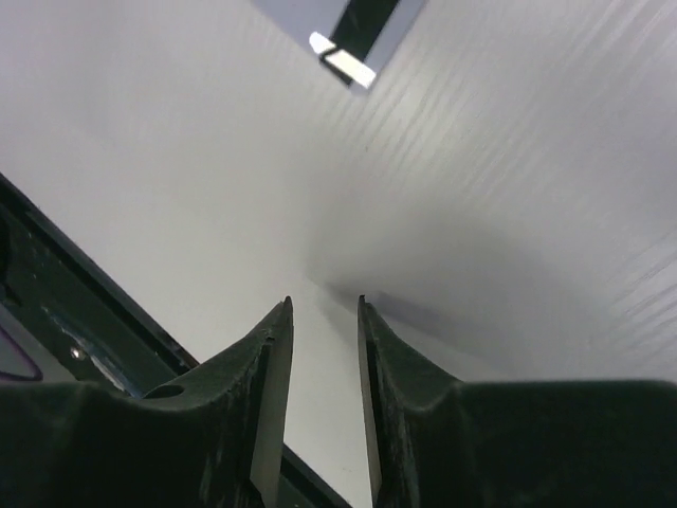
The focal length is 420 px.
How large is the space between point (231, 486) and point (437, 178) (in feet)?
0.31

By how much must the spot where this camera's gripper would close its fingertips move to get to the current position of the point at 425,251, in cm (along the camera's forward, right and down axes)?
(-1.5, 3.3, -2.1)

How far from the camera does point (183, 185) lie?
0.18 metres

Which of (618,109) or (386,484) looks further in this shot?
(618,109)

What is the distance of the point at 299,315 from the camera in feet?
0.58

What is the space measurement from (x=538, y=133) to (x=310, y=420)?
0.17 meters

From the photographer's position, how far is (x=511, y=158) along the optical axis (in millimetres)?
109

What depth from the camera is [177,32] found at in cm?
14.6

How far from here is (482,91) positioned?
106mm

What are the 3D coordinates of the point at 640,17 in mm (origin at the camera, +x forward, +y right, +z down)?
(85, 62, -49)

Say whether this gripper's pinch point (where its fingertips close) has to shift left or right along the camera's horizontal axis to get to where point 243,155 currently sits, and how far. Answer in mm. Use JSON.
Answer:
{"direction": "left", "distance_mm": 30}

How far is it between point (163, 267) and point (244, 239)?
0.215 feet

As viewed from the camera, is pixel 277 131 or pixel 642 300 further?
pixel 277 131

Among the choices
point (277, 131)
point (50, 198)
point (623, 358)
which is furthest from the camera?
point (50, 198)

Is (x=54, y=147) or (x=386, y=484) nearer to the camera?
(x=386, y=484)

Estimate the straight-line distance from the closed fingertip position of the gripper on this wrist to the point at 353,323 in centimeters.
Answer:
1.9

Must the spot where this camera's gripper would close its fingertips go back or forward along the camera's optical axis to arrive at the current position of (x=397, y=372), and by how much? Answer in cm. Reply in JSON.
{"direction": "back", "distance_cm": 6.4}

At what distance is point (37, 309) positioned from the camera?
0.33 meters

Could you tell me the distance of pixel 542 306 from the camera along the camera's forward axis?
0.12 metres

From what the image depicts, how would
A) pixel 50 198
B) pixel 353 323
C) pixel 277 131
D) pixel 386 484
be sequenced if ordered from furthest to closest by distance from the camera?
1. pixel 50 198
2. pixel 353 323
3. pixel 277 131
4. pixel 386 484

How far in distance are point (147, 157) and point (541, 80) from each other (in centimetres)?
15.8

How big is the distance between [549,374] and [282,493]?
19.6 centimetres

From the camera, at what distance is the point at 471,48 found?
0.10 metres

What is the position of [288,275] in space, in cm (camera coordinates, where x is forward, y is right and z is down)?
(17.0, -2.2, 0.8)

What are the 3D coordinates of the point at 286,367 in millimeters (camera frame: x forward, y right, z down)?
(124, -17, 33)

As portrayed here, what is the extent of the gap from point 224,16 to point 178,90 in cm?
3.7

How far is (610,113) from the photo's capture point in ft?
0.31
